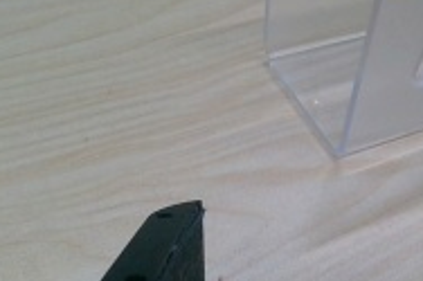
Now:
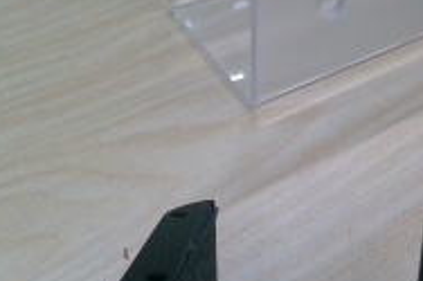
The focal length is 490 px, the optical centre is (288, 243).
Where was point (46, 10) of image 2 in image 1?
[155, 51]
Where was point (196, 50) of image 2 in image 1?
[289, 100]
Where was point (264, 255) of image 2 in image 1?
out of view
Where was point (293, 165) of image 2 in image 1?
[374, 215]
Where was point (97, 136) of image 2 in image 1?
[198, 170]
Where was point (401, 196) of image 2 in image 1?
out of view
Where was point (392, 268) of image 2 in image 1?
out of view
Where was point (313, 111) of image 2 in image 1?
[394, 166]
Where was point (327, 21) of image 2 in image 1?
[418, 88]
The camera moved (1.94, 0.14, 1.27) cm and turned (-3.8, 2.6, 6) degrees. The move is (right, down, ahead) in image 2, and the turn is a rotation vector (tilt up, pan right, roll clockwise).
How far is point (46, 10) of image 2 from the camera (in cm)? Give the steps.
In image 1: (155, 51)
Lens distortion: small
Corrected for the turn = (155, 51) rotated by (3.8, -2.6, -6) degrees = (105, 26)
Parallax in x = 105 − 46 = 59 px
Pixels from centre = 105 − 288 = -183 px
Depth = (focal length × move right − pixels from centre × move ahead) / parallax = (490 × 1.94 − (-183) × 1.27) / 59 = (950.6 − (-232.41)) / 59 = 1183.01 / 59 = 20.1 cm
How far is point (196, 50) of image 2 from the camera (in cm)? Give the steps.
In image 1: (289, 100)
Lens distortion: small
Corrected for the turn = (289, 100) rotated by (3.8, -2.6, -6) degrees = (250, 66)
Parallax in x = 250 − 196 = 54 px
Pixels from centre = 250 − 288 = -38 px
Depth = (focal length × move right − pixels from centre × move ahead) / parallax = (490 × 1.94 − (-38) × 1.27) / 54 = (950.6 − (-48.26)) / 54 = 998.86 / 54 = 18.5 cm
